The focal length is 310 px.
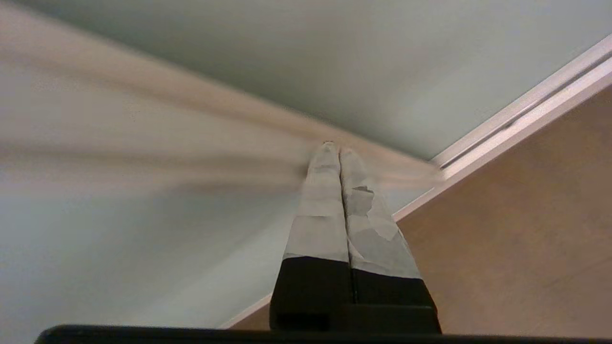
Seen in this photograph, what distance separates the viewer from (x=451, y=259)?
665 millimetres

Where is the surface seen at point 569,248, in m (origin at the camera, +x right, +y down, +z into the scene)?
(0.494, 0.144, 0.576)

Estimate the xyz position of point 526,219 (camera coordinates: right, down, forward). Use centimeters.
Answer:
(44.1, 9.4, 61.7)

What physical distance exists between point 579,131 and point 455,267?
14.44 inches

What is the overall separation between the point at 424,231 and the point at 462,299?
0.159m

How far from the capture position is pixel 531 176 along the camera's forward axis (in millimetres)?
625

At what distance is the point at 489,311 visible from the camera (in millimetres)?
616

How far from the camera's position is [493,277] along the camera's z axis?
2.052 feet

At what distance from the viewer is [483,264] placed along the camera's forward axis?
638 millimetres

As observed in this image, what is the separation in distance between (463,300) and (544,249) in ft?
0.613

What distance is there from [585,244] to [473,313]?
0.246 m

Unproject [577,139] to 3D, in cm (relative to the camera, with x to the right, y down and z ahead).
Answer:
(53.1, -6.7, 60.0)

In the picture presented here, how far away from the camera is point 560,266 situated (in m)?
0.577

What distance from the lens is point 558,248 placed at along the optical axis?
58.3 cm

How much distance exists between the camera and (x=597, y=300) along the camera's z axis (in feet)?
1.781

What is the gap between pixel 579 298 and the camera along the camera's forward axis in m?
0.556

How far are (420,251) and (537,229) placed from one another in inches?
9.04
